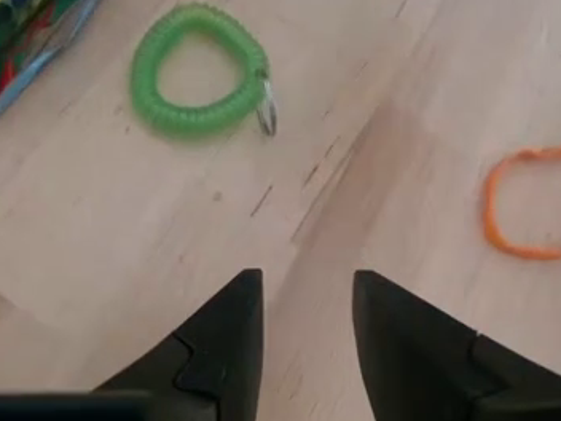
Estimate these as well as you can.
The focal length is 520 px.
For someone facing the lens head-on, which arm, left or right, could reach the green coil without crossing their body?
Right
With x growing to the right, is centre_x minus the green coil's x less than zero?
No
